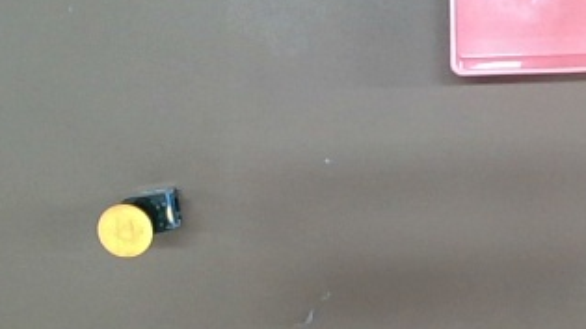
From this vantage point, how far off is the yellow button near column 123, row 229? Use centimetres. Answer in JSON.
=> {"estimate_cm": 50.6}
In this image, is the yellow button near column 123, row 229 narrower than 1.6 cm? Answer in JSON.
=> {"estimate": false}
